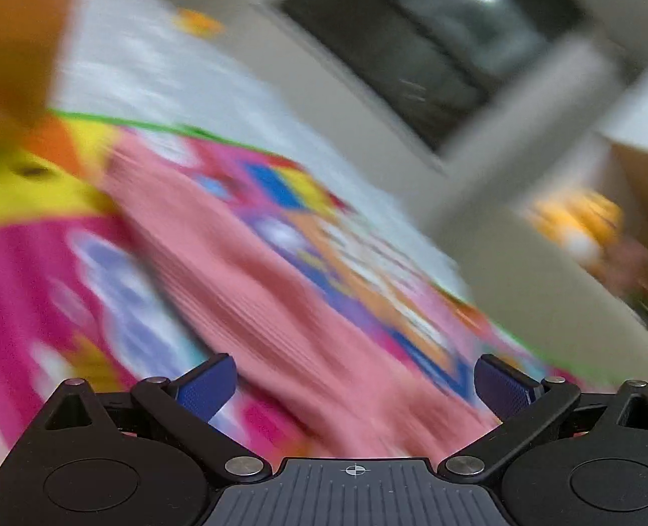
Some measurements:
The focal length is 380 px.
The camera is separated from the spot at pixel (355, 14) by 183.7 cm.
Along the camera's viewing axis, the spot at pixel (163, 265) is 21.1 cm out.
From where the picture was taken, the spot at pixel (314, 76) is about 190.4 cm away.
distance from the spot at pixel (355, 14) to the spot at pixel (163, 265) is roughly 219.4 cm
The spot at pixel (544, 265) lies at roughly 94.2 cm from the camera.
Relative to the camera, the spot at pixel (179, 82) is deeper than the spot at pixel (170, 133) by 15.9 cm.
